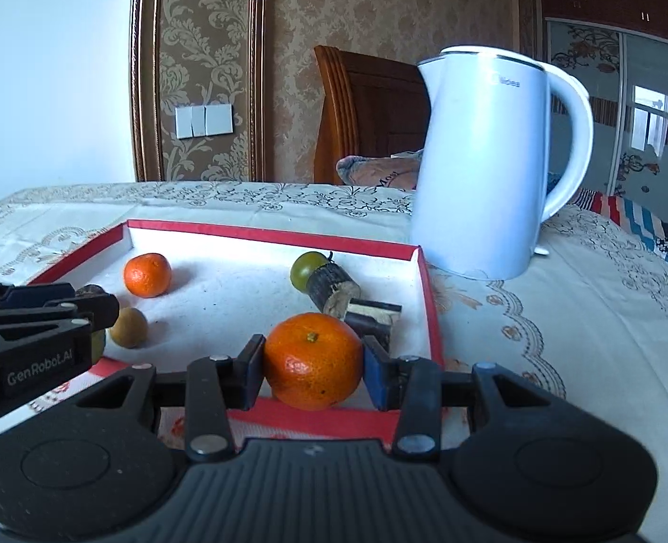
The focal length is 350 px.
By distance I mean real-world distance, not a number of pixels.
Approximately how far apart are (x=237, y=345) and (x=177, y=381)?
0.15 metres

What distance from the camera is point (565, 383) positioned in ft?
0.68

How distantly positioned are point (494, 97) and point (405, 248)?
0.17 m

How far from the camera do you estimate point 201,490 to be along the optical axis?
0.04m

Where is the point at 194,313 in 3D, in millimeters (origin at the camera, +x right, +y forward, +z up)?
(-110, 264, -34)

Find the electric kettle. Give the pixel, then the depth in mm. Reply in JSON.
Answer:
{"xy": [489, 165], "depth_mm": 307}

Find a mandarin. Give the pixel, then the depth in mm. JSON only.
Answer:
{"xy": [314, 360], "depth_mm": 119}

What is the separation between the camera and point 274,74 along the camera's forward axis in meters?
1.03

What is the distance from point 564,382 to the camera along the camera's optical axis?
0.681 feet

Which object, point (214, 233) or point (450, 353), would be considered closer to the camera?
point (450, 353)

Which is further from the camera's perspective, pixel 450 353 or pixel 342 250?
pixel 342 250

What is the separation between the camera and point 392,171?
1054 mm

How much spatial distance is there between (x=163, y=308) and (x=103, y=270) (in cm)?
11.1

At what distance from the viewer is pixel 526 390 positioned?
75 millimetres

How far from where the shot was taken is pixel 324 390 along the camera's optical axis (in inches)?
4.67

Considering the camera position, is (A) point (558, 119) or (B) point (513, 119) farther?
(A) point (558, 119)

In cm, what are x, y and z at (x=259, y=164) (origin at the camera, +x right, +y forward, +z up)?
(-23.7, 107.6, 34.2)

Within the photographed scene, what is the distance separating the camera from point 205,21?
0.77 m

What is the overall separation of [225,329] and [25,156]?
3.144ft
